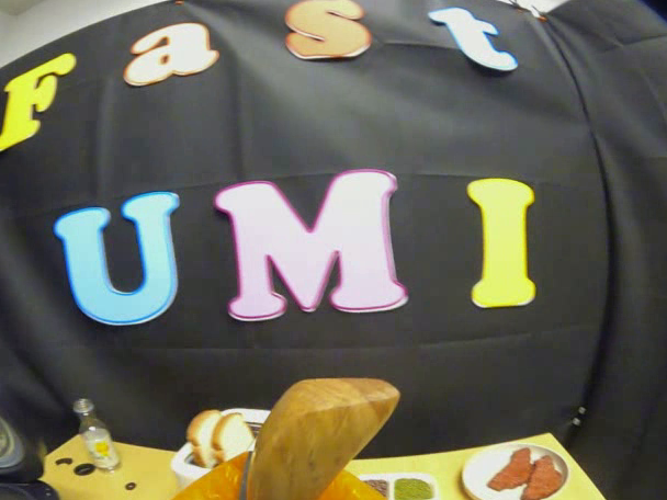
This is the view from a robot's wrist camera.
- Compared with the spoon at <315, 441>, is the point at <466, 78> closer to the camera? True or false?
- False
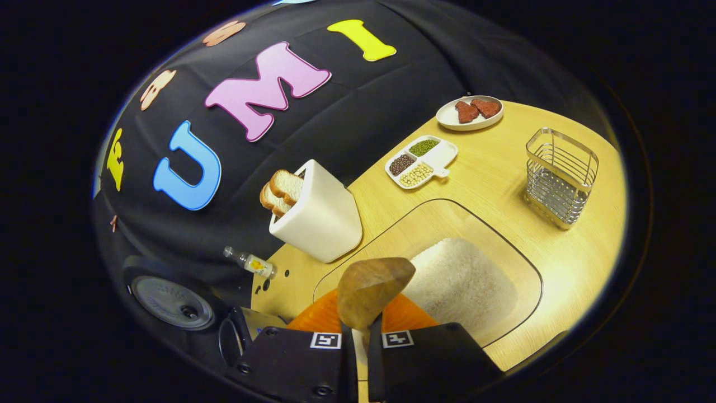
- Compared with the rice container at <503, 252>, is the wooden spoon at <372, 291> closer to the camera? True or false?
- True
